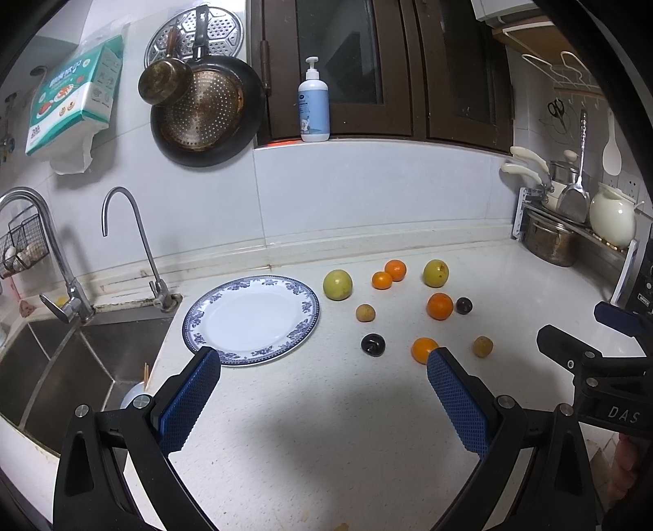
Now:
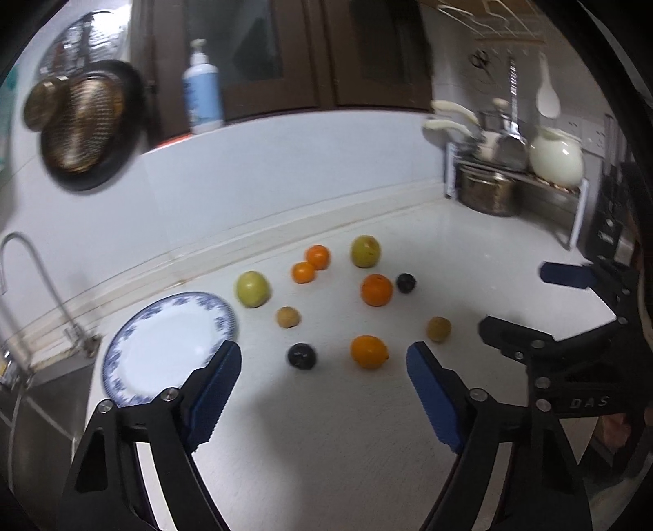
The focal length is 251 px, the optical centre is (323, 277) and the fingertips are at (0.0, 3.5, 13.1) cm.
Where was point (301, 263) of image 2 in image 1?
[381, 272]
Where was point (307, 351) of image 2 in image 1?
[379, 340]
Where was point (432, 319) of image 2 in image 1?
[478, 338]
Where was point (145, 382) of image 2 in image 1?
[226, 341]
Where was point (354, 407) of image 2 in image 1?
[406, 391]
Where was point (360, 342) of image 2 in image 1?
[421, 342]
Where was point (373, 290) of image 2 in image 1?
[437, 305]
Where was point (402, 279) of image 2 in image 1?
[461, 301]
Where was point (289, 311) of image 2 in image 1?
[369, 308]
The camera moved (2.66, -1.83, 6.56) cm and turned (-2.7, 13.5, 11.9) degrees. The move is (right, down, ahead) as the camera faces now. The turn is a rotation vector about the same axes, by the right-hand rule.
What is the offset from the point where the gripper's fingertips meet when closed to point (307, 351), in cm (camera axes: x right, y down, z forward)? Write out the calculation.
In image 1: (379, 340)
Lens distortion: small
With the camera's turn undone = (379, 340) rotated by (2.7, -13.5, -11.9) degrees = (329, 320)
Shift in y = 320 - 351 = -31 px
Pixels from centre = 320 - 277 = 43 px
Depth = (focal length · move down - pixels from centre · move ahead) / shift = (251 · (-1.83) - 43 · 6.56) / (-31) = (-459.33 - 282.08) / (-31) = -741.41 / (-31) = 23.9 cm
Right of the camera ≈ -1.6 cm
Down from the camera ≈ 7.2 cm
From the fingertips = (right, down, depth) - fingertips = (-1.6, 7.2, 23.9) - (0.0, 3.5, 13.1) = (-1.6, 3.7, 10.8) cm
Between the fingers? no
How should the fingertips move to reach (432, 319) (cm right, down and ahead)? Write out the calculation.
In image 1: (478, 338)
Lens distortion: significant, but it mostly cancels in the depth
With the camera's turn undone = (478, 338) rotated by (2.7, -13.5, -11.9) degrees = (412, 296)
Shift in y = 296 - 319 = -23 px
Pixels from centre = 296 - 277 = 19 px
Depth = (focal length · move down - pixels from centre · move ahead) / shift = (251 · (-1.83) - 19 · 6.56) / (-23) = (-459.33 - 124.64) / (-23) = -583.97 / (-23) = 25.4 cm
Right of the camera ≈ 11.9 cm
Down from the camera ≈ 4.6 cm
From the fingertips = (right, down, depth) - fingertips = (11.9, 4.6, 25.4) - (0.0, 3.5, 13.1) = (11.9, 1.1, 12.3) cm
Between the fingers? no
